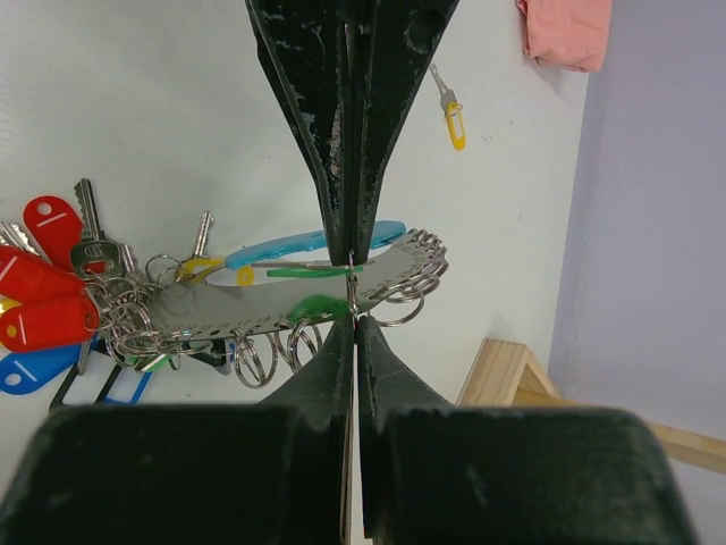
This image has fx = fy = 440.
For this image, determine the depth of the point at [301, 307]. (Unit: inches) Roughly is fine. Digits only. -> 7
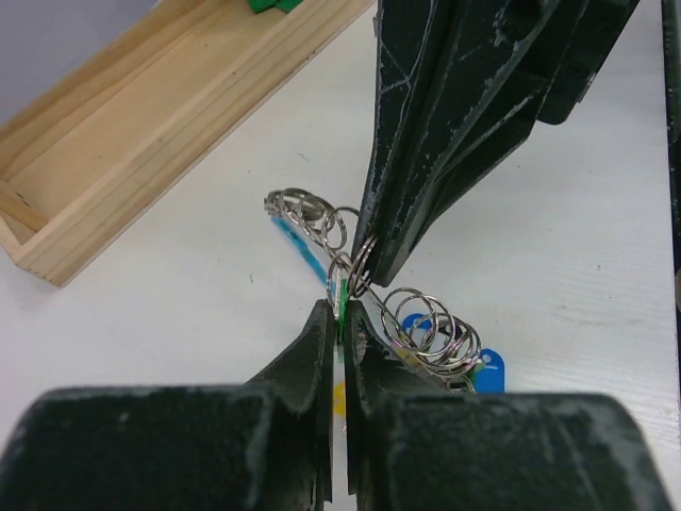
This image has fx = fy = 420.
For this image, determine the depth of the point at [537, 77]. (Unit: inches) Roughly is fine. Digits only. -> 5
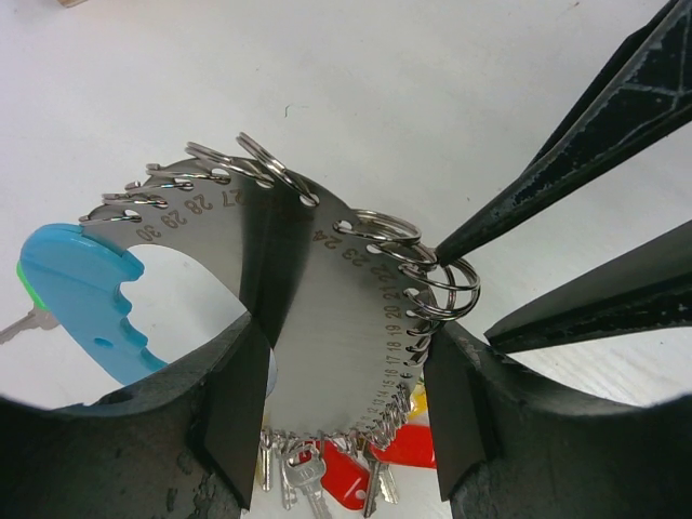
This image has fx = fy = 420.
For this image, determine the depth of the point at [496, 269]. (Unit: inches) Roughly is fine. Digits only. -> 10
